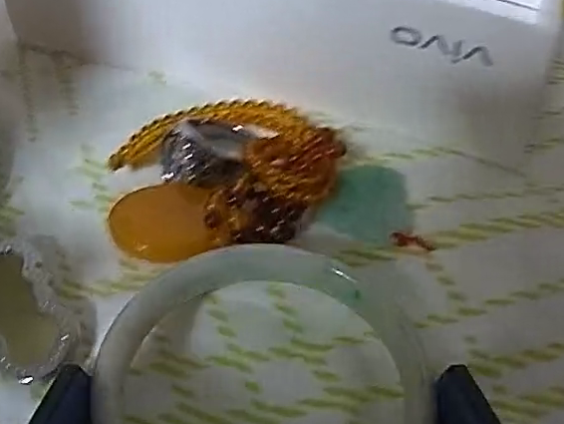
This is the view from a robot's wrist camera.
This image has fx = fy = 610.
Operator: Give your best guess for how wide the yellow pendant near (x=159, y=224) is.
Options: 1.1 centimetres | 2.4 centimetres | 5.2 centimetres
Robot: 2.4 centimetres
